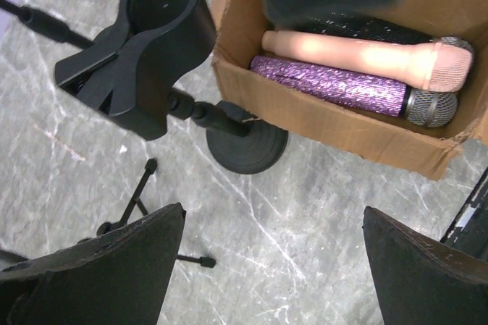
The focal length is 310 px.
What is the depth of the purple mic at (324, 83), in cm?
35.3
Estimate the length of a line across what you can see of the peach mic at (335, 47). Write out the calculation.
Actual size ≈ 23.2 cm
Opposite edges: (264, 34), (468, 72)
Apparent size = √((468 − 264)² + (72 − 34)²) = 208 px
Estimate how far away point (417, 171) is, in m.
0.303
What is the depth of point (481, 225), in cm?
37.3
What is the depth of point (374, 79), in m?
0.343
